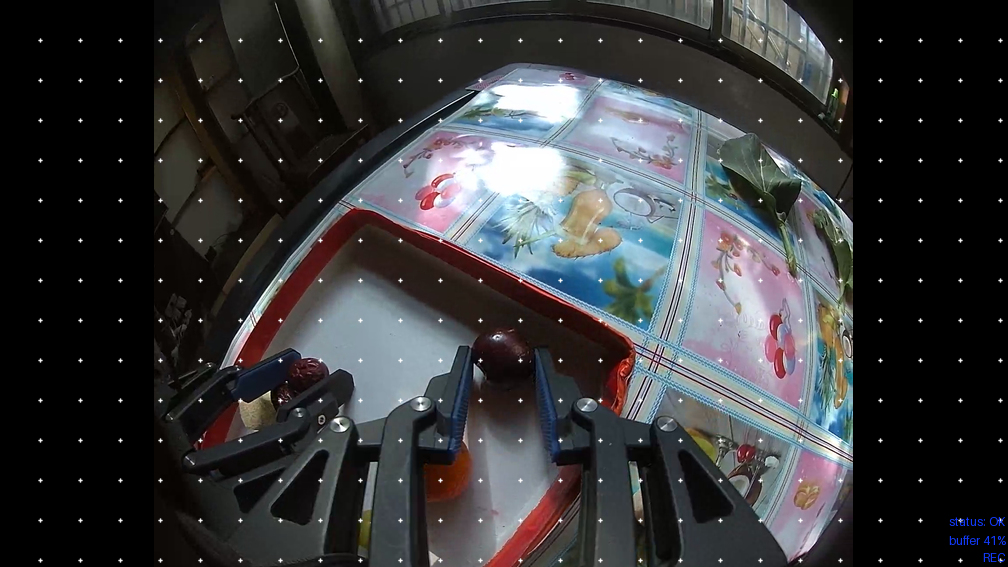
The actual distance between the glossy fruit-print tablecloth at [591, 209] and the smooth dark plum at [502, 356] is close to 12cm.
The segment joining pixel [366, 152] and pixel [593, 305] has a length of 30cm.
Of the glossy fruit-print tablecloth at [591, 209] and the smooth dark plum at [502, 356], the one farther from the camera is the glossy fruit-print tablecloth.
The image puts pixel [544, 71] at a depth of 32cm.
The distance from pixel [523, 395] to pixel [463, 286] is 7cm.
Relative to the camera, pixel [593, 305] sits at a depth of 14cm.
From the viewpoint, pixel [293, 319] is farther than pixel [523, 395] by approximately 3cm.
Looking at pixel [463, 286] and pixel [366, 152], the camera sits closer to pixel [463, 286].
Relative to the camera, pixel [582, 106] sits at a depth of 26cm.
